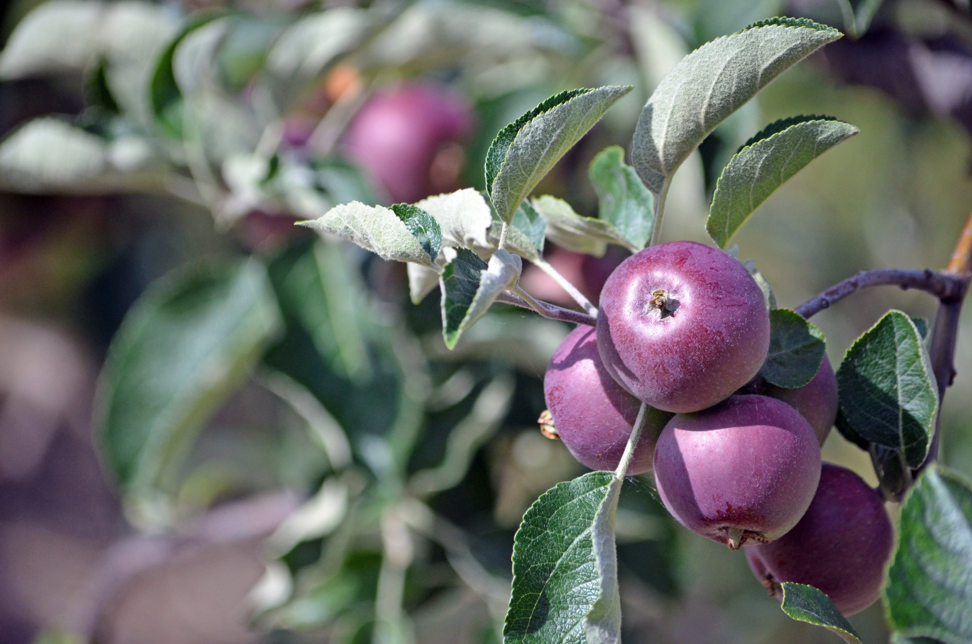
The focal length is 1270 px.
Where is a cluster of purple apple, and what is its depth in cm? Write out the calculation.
Position in the image: (719, 422)
Edge pixels: (603, 291), (874, 600)
Apparent span = sqrt((874 - 603)**2 + (600 - 291)**2) = 411 px
Actual span ~ 12.0 cm
Depth = focal length * actual span / apparent span = 1270 * 12.0 / 411 = 37.1 cm
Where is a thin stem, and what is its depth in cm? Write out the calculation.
Position in the image: (887, 278)
Edge pixels: (796, 309), (963, 280)
Apparent span = sqrt((963 - 796)**2 + (309 - 280)**2) = 169 px
Actual span ~ 5.4 cm
Depth = focal length * actual span / apparent span = 1270 * 5.4 / 169 = 40.6 cm
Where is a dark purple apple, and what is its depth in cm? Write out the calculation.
Position in the image: (682, 325)
Edge pixels: (601, 301), (766, 350)
Apparent span = sqrt((766 - 601)**2 + (350 - 301)**2) = 172 px
Actual span ~ 4.9 cm
Depth = focal length * actual span / apparent span = 1270 * 4.9 / 172 = 36.2 cm
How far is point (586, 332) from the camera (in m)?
0.399
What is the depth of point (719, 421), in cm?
36.9
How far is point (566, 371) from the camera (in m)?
0.394
